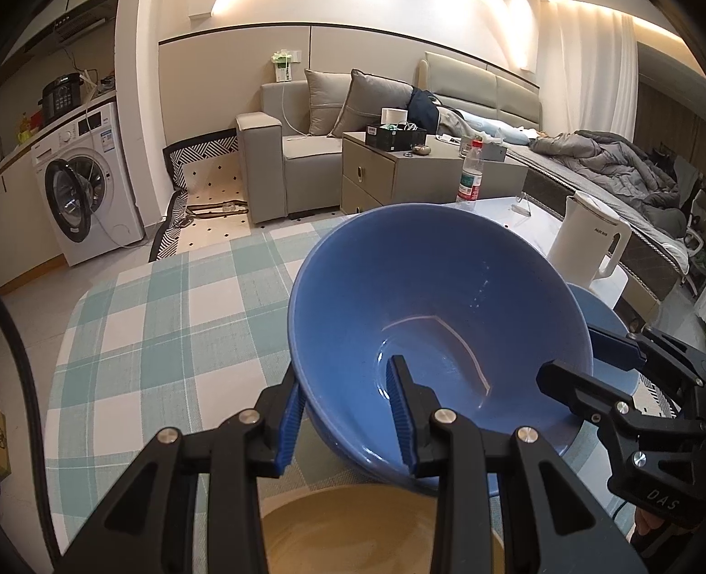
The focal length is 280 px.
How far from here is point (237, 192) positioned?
1.70 m

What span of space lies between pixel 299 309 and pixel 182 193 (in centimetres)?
201.4

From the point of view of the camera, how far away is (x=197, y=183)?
1678 mm

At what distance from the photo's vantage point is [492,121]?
1.83 meters

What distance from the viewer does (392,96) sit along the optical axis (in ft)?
4.32

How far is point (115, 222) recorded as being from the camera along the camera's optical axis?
1082 millimetres

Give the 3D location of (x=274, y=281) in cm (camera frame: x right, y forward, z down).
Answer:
(-10.8, 37.7, -0.7)

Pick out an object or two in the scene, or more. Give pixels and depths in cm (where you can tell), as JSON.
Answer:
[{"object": "white kettle", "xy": [587, 248], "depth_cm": 45.6}, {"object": "tan plate", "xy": [374, 535]}, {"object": "large blue bowl", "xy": [442, 316], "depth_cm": 19.8}, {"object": "smaller blue bowl", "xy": [601, 316]}, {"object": "table", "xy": [169, 330], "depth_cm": 29.6}]

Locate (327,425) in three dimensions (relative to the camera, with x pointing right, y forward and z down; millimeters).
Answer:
(-9, 87, 47)

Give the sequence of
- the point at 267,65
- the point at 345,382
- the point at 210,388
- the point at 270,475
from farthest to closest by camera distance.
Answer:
the point at 267,65 → the point at 210,388 → the point at 345,382 → the point at 270,475

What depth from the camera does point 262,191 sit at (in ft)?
4.06

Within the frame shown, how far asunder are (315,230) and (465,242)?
0.34 metres

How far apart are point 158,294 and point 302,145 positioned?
126.0 centimetres

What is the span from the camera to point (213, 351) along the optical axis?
28.1 centimetres

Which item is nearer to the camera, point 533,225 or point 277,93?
point 533,225

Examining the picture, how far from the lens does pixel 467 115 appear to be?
163.3 centimetres

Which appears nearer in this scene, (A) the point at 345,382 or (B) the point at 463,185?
(A) the point at 345,382

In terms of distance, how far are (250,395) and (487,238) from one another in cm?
25.0
